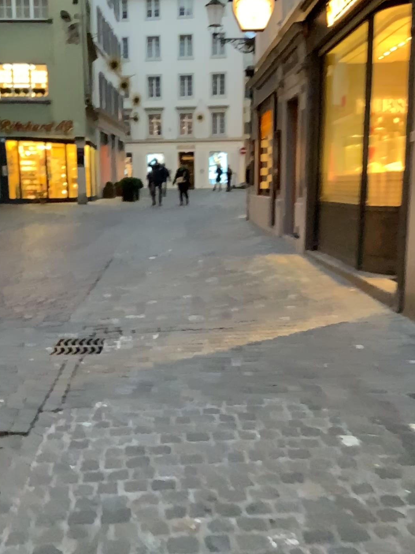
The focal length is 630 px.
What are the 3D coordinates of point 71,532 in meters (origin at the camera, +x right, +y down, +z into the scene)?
(-0.47, 0.89, 2.15)

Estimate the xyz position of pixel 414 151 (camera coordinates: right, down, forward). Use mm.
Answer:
(1563, -949, 4838)

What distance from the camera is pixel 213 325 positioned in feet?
15.8

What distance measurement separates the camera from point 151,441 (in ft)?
9.43

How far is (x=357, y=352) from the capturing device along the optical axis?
13.5 ft

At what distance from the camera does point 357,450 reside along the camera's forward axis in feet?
9.07

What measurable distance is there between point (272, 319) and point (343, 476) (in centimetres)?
244

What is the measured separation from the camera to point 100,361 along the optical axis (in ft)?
13.3

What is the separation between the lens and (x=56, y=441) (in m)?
2.88

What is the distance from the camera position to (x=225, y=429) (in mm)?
2991

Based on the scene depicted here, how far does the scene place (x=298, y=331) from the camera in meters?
4.62

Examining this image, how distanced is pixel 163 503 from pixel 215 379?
139 cm

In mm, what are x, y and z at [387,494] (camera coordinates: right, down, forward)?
(682, 824, 2394)

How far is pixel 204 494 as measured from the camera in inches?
94.8
